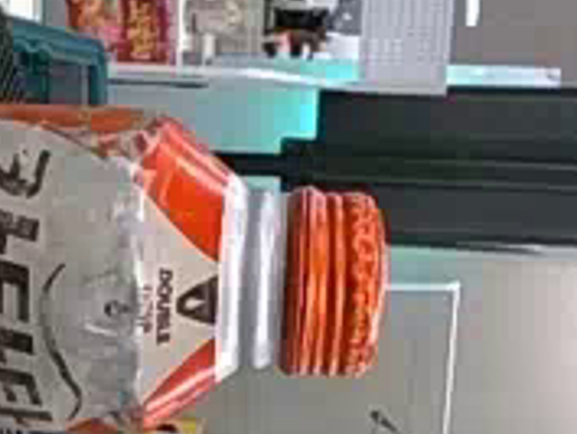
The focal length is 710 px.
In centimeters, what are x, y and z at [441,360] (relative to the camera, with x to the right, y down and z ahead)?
(49.5, 46.6, 226.4)

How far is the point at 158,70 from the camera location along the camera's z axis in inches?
53.02

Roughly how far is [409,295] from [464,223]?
2.446 ft

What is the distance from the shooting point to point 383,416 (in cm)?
213.8

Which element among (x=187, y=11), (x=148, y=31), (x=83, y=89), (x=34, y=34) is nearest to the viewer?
(x=34, y=34)

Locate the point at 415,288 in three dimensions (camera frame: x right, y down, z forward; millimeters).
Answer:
(390, 222, 2165)

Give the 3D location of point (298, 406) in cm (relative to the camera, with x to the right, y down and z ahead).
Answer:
(3.2, 63.1, 232.2)

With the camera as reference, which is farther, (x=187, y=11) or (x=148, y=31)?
(x=148, y=31)

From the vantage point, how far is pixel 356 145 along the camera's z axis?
58.05 inches

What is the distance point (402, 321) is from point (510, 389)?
41.3 centimetres

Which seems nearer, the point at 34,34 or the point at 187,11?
the point at 34,34

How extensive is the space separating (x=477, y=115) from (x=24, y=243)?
1474 mm

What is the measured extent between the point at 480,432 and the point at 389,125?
1.258 meters

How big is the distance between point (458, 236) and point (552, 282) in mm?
780

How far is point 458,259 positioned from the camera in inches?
87.01

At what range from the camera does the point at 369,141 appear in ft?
4.851

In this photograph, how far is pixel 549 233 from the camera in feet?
5.047

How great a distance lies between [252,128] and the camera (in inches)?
87.60

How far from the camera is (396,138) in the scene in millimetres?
1483

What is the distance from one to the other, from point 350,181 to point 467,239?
32.0 cm

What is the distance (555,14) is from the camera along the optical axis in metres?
4.746

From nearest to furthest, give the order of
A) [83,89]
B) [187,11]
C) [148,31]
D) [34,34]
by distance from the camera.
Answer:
[34,34]
[83,89]
[187,11]
[148,31]
